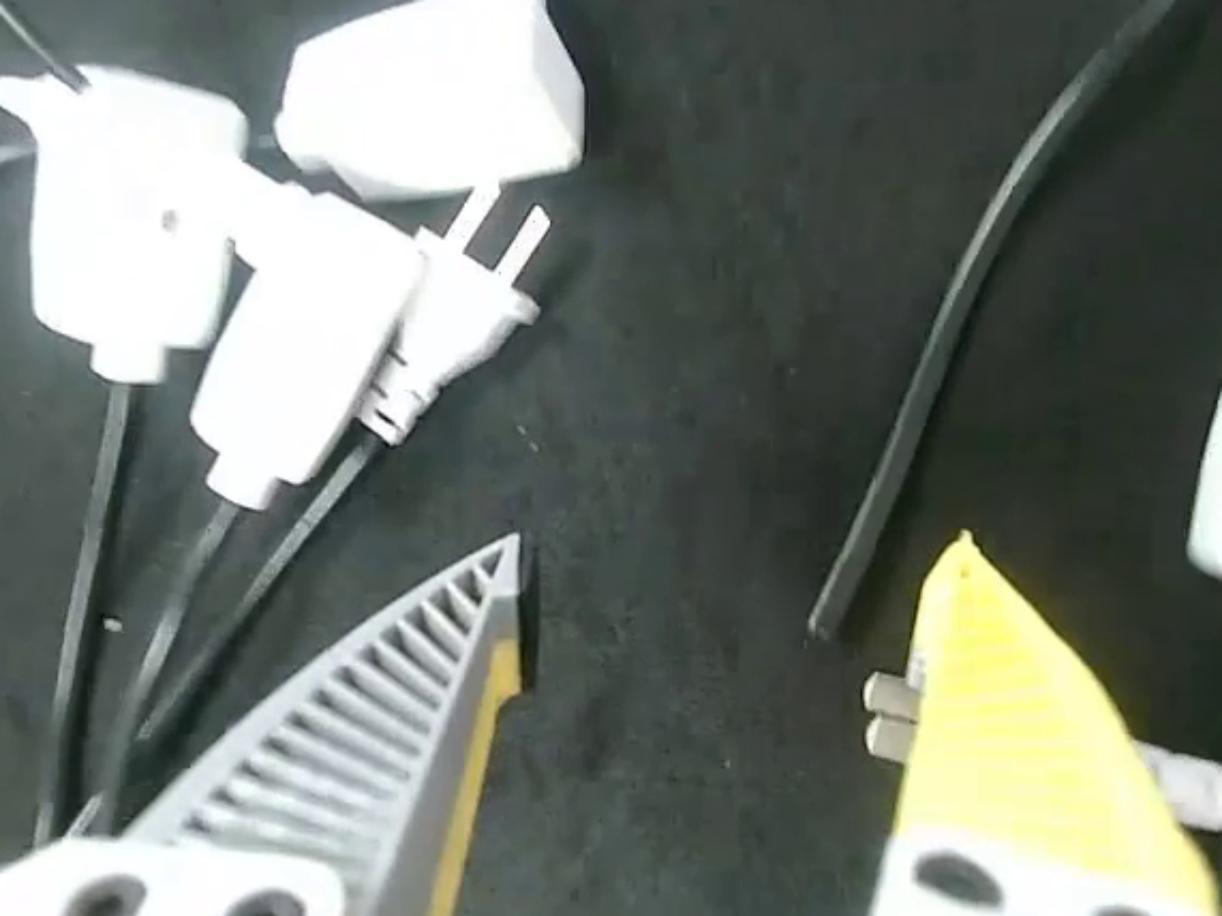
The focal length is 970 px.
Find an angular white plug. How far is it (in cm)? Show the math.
Location: (433, 82)
Edges: (278, 136), (555, 29)
Span in the image = √((555 − 278)² + (136 − 29)²) = 297 px
True span ≈ 5.8 cm
Distance from the camera = focal length × true span / span in the image = 970 × 5.8 / 297 = 18.9 cm
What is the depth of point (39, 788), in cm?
20.4
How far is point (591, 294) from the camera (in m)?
0.191
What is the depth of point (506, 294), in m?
0.182
